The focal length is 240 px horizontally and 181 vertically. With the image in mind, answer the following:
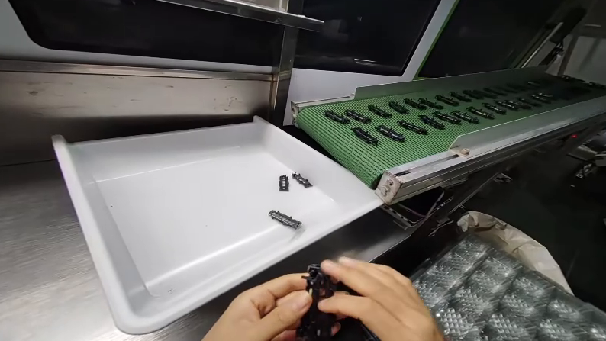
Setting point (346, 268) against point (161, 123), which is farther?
point (161, 123)

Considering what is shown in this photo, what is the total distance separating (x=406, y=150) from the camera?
419 millimetres

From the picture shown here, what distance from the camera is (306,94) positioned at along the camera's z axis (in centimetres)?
72.6

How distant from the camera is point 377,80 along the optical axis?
2.942 ft

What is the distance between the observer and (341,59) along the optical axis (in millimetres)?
1027

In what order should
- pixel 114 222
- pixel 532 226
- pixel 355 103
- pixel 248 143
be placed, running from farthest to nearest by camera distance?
pixel 532 226, pixel 248 143, pixel 355 103, pixel 114 222

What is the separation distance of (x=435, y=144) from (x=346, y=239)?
35.1 centimetres

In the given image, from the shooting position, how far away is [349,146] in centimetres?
44.6

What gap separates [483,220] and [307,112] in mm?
956

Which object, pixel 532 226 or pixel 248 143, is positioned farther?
pixel 532 226

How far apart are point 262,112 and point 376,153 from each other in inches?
17.17

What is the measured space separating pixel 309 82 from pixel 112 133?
1.852 ft

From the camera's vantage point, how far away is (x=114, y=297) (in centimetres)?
24.7

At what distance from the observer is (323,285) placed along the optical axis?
0.216 meters

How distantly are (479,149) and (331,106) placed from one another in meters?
0.332

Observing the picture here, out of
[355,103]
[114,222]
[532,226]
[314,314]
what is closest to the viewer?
[314,314]

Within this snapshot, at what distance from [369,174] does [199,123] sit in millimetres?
492

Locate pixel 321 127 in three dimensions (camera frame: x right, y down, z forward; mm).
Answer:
(41, -122, 512)

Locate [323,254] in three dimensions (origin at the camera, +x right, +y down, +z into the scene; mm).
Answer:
(52, 265, 576)

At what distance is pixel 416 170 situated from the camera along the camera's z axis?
0.370 m

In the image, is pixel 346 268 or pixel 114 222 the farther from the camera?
pixel 114 222

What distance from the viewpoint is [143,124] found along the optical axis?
1.971 feet

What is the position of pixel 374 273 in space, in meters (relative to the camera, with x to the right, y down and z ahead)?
(0.062, 0.118, 0.207)
